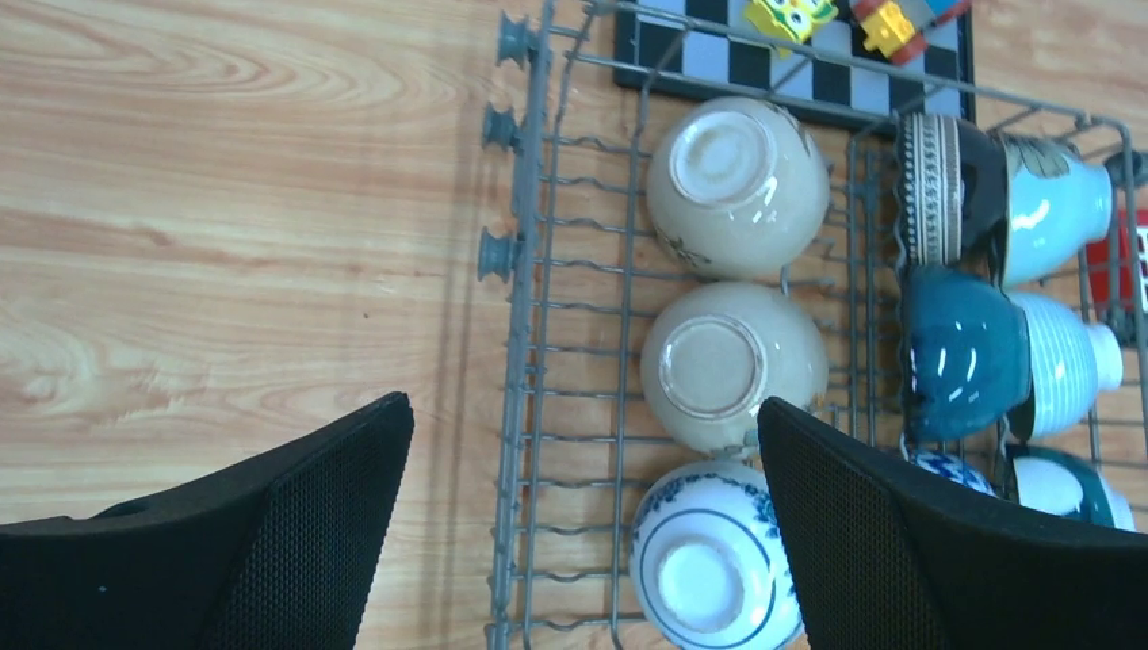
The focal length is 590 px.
Before the grasp: does the blue bowl at column 967, row 328 fit within a 0.05 m grip aperture? Answer in JSON. Answer: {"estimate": false}
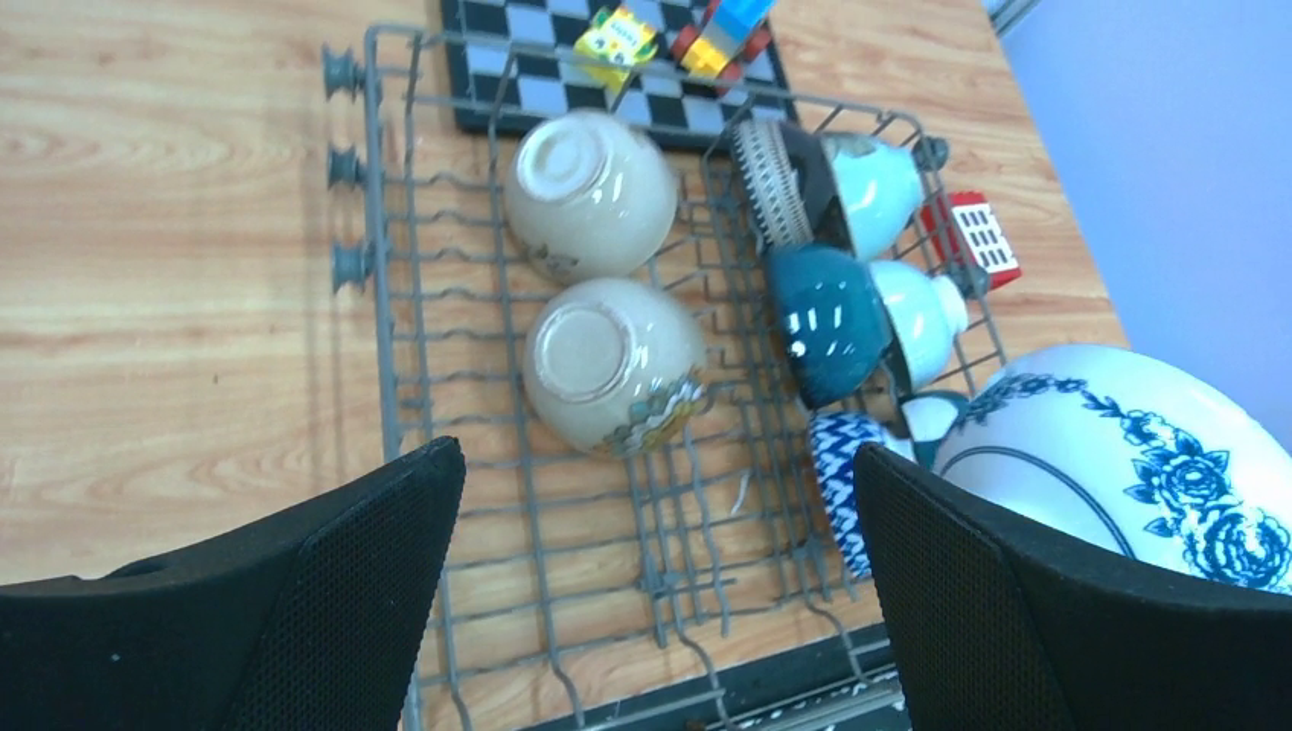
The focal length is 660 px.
Before the grasp: does the cream flowered bowl at column 611, row 366 fit within a 0.08 m grip aperture? Answer in JSON. Answer: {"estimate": false}
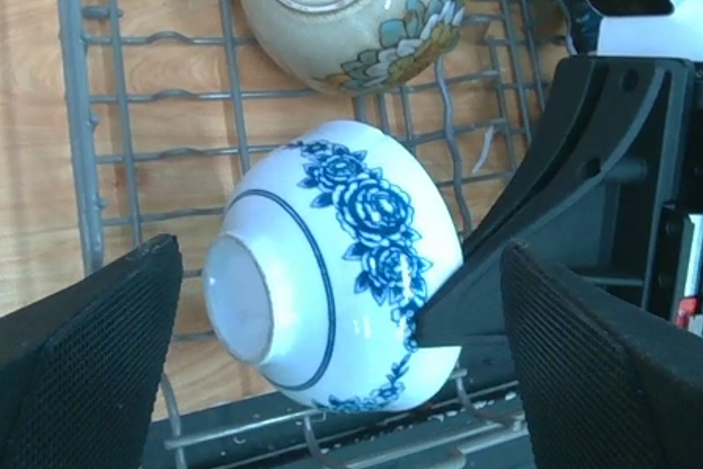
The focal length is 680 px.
Before the grasp: does the blue-and-white floral ceramic bowl at column 335, row 251 fit within a 0.22 m grip aperture? Answer in JSON. Answer: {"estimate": true}
